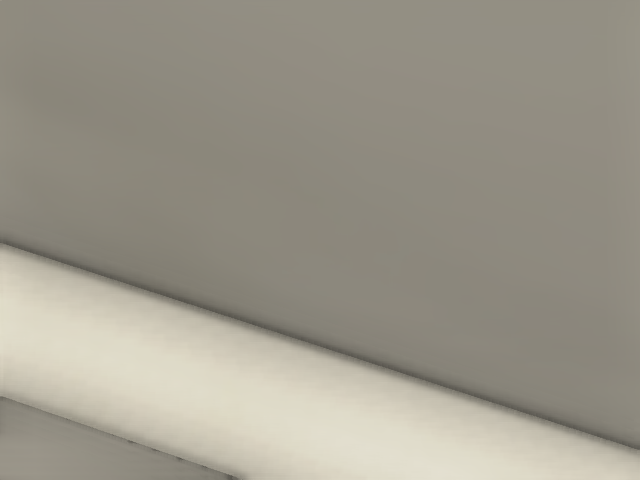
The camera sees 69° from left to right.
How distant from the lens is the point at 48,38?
13.6cm

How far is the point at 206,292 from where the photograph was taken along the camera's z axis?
31.4 centimetres

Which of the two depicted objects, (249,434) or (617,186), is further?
(249,434)

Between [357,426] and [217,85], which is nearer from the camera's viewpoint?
[217,85]

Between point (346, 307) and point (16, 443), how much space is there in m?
0.175

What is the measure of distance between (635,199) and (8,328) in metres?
0.383

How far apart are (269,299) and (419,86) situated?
198 millimetres

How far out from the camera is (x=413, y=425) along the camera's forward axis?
329 millimetres

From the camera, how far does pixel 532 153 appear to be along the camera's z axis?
0.390ft

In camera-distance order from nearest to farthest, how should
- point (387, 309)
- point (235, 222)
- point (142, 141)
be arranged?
1. point (142, 141)
2. point (235, 222)
3. point (387, 309)

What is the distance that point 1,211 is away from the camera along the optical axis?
29.3 cm

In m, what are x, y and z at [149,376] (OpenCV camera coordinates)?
(-0.121, 0.097, 0.329)

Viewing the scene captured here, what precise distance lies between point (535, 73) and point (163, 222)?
0.601 feet

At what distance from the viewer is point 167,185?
19.5 centimetres

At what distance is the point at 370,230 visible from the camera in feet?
0.581

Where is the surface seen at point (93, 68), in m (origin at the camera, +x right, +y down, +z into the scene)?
(-0.070, -0.053, 0.142)

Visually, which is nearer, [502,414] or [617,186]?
[617,186]

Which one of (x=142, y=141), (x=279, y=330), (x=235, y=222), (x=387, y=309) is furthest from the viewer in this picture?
(x=279, y=330)

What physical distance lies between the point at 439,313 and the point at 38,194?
8.65 inches

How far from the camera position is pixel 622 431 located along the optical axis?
307 millimetres

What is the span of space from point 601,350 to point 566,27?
17.0 centimetres

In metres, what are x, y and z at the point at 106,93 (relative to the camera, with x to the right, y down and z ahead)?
(-0.070, -0.048, 0.151)

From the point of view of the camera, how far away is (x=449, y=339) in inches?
9.99
